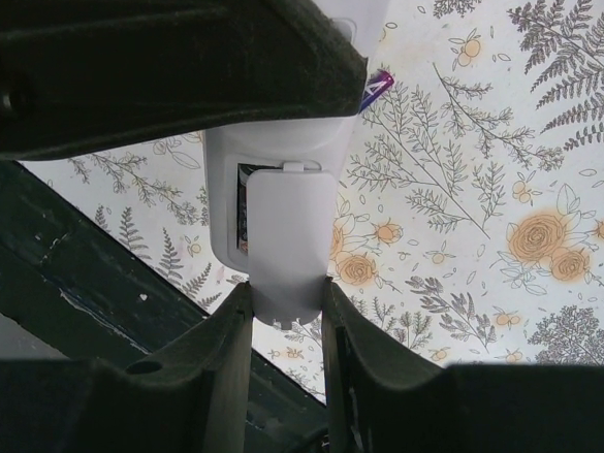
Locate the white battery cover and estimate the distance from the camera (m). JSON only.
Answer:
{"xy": [287, 234], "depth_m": 0.129}

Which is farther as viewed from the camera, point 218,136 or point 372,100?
point 372,100

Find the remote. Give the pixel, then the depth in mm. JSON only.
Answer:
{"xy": [272, 152], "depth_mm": 117}

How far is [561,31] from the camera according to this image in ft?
0.842

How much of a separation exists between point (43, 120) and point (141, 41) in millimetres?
27

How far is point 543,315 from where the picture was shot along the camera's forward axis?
1.134ft

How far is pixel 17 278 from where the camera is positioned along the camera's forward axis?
1.019 ft

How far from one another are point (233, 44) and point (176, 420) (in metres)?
0.067

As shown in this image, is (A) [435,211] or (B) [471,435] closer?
(B) [471,435]

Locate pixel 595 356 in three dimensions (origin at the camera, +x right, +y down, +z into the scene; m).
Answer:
(0.266, 0.118, 0.367)

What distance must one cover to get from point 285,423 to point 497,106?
329 millimetres

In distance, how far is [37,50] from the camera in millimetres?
75

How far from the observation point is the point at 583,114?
0.278 m

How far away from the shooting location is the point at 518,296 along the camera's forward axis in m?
0.337

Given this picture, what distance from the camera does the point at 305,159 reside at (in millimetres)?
119

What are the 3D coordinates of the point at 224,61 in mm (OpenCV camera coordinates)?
(-16, -33, 82)

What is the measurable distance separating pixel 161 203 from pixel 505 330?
0.303 meters

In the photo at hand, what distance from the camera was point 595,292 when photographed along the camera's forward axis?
0.338 meters
